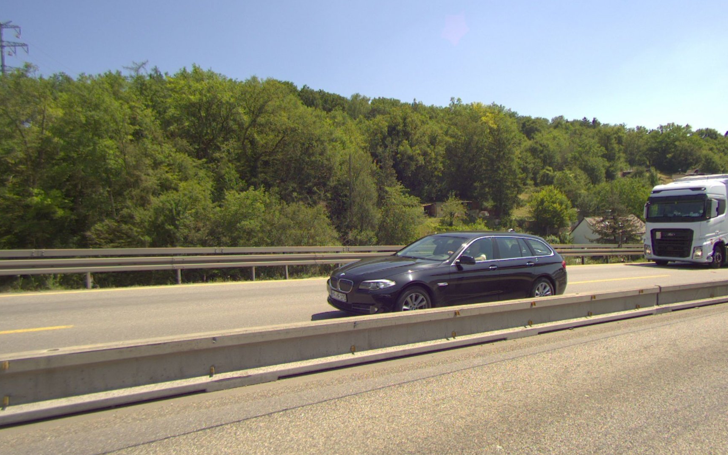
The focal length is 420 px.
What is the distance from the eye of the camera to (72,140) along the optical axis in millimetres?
44834

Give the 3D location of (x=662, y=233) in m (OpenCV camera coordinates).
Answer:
(13.89, 0.27, 19.39)

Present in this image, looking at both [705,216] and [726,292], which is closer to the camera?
[726,292]

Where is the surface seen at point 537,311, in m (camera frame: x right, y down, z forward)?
(2.64, 1.23, 6.34)

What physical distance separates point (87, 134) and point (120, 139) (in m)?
3.47

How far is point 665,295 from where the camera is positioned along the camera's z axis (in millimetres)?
8381

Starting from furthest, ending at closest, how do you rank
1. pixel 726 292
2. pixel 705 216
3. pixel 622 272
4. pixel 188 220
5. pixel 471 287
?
1. pixel 188 220
2. pixel 705 216
3. pixel 622 272
4. pixel 726 292
5. pixel 471 287

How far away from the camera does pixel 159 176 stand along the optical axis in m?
55.3

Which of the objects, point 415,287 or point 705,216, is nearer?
point 415,287

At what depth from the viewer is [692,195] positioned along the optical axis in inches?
744

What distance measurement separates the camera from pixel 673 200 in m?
20.9

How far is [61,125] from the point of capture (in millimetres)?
45447

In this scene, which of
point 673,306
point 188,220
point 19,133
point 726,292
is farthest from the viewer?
point 19,133

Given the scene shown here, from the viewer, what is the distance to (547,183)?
262ft

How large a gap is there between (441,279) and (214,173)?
60820 millimetres

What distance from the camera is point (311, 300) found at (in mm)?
8346

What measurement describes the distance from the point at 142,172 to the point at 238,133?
16.3m

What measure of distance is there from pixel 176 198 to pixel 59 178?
16.0m

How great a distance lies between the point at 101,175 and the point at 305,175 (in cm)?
2436

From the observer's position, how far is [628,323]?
669 cm

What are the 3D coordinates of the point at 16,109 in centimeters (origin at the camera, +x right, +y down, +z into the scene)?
(-4274, -1396, 5138)

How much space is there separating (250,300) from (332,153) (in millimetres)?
57382

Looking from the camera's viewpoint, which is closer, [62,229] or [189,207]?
[189,207]
